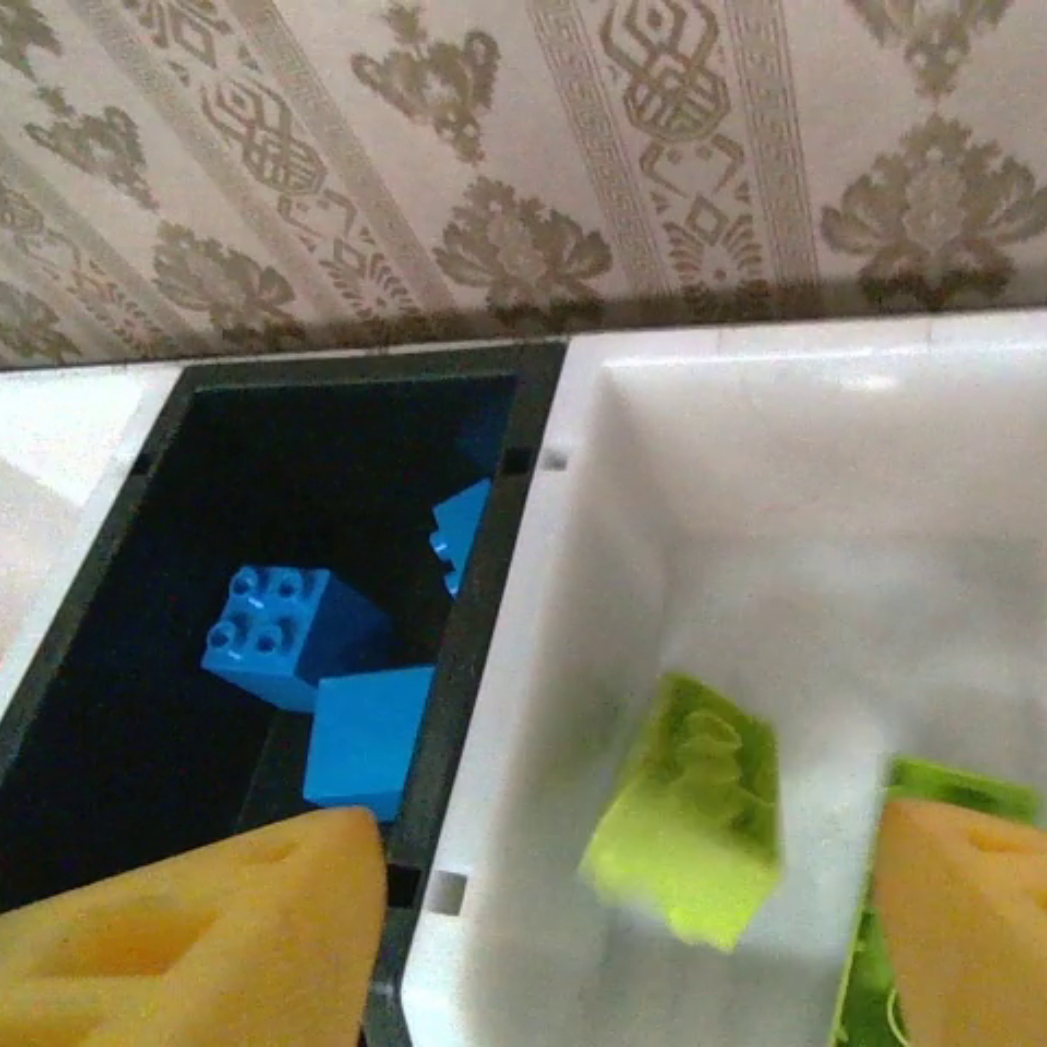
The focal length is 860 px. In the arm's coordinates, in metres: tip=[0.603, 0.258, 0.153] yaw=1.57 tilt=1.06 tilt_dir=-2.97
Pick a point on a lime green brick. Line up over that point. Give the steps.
Lime green brick: at (690, 810)
Where the gripper would land: (791, 969)
Offset right in the picture ≈ -0.007 m
Offset up in the picture ≈ 0.020 m
Picture right, in the arm's axes = (cos(yaw), sin(yaw)) = (cos(1.57), sin(1.57)) = (0.001, 1.000)
Picture up, in the arm's axes = (-sin(yaw), cos(yaw)) = (-1.000, 0.001)
Move = offset right * picture right + offset up * picture up = -0.007 * (0.001, 1.000) + 0.020 * (-1.000, 0.001) = (-0.020, -0.007) m
New position = tip + move = (0.603, 0.258) + (-0.020, -0.007) = (0.583, 0.251) m
Length of the move = sqrt((-0.020)^2 + (-0.007)^2) = 0.021 m
Already lined up (within 0.02 m)? 0.021 >= 0.02, so no
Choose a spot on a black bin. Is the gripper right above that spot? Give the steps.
Black bin: at (245, 502)
Where the gripper would land: (791, 969)
Offset right in the picture ≈ -0.137 m
Offset up in the picture ≈ 0.125 m
Picture right, in the arm's axes = (cos(yaw), sin(yaw)) = (cos(1.57), sin(1.57)) = (0.001, 1.000)
Picture up, in the arm's axes = (-sin(yaw), cos(yaw)) = (-1.000, 0.001)
Move = offset right * picture right + offset up * picture up = -0.137 * (0.001, 1.000) + 0.125 * (-1.000, 0.001) = (-0.125, -0.137) m
New position = tip + move = (0.603, 0.258) + (-0.125, -0.137) = (0.478, 0.121) m
Length of the move = sqrt((-0.125)^2 + (-0.137)^2) = 0.185 m
Lined up (within 0.02 m)? 0.185 >= 0.02, so no
